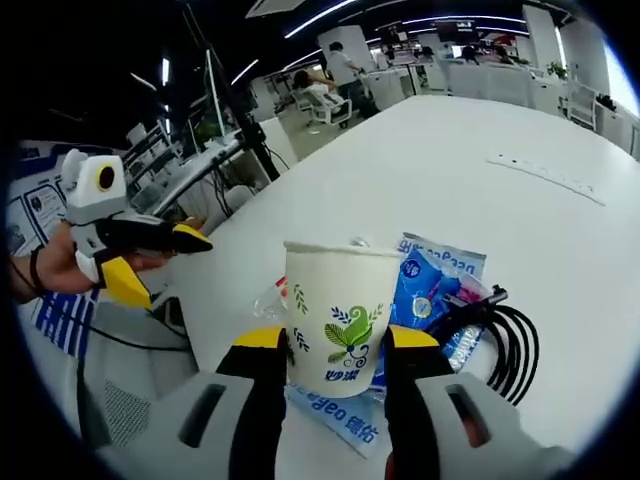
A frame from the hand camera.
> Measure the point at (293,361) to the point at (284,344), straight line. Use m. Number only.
0.011
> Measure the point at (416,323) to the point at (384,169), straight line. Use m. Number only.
0.310
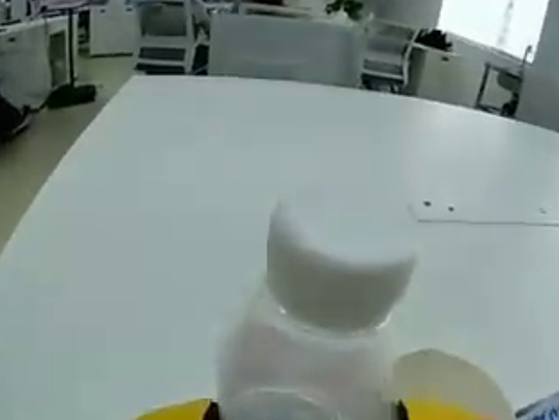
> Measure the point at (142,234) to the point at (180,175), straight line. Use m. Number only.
0.120
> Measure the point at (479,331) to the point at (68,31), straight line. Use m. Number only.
3.552
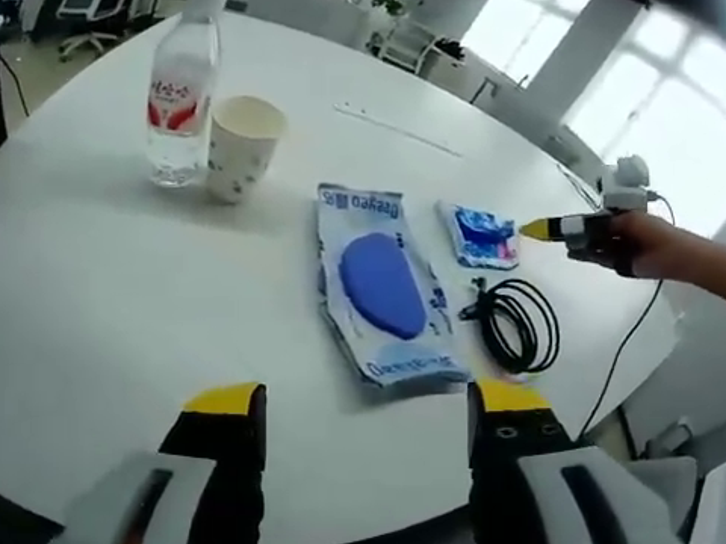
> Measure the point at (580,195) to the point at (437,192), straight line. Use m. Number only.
1.123
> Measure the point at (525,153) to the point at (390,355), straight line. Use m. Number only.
1.133
